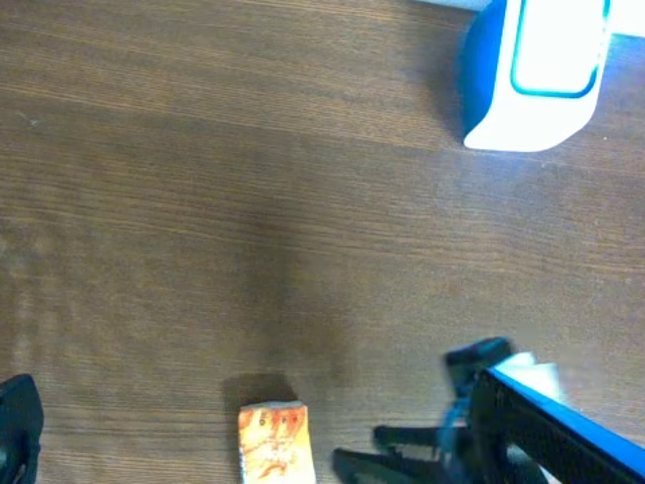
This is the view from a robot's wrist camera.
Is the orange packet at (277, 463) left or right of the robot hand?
right
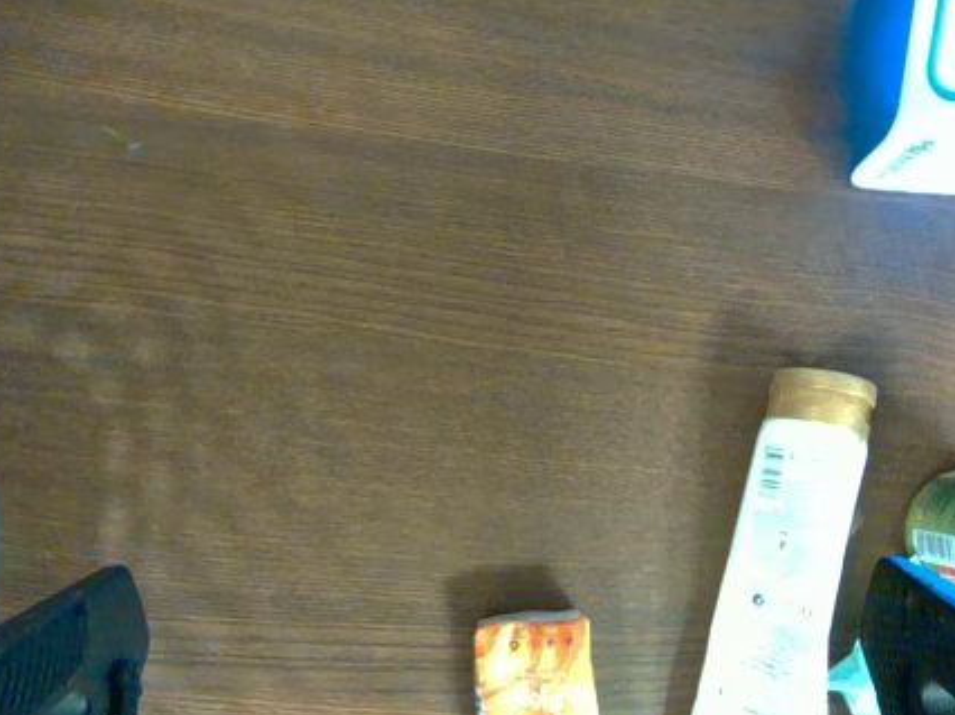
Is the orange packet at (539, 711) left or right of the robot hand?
right
